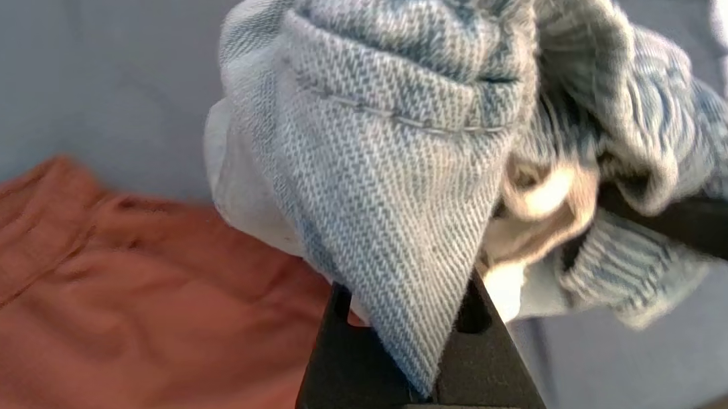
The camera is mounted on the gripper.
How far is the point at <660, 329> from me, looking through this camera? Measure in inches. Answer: roughly 23.5 in
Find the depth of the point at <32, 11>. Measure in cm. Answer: roughly 34.7 cm
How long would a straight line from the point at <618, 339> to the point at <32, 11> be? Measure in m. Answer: roughly 0.701 m
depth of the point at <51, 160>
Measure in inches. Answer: roughly 11.9 in
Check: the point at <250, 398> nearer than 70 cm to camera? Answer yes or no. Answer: yes
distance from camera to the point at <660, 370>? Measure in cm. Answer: roughly 57.5 cm
